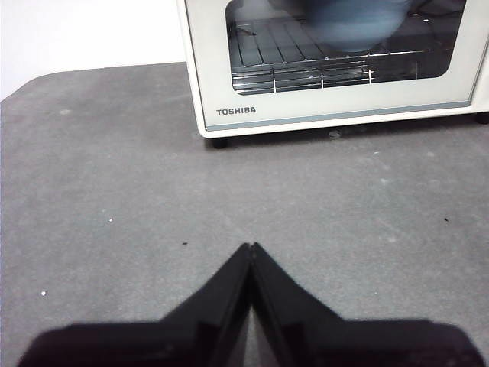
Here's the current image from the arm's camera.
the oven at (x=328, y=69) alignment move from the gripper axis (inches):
3.1 right, then 2.2 up
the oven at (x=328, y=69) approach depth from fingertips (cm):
26.5
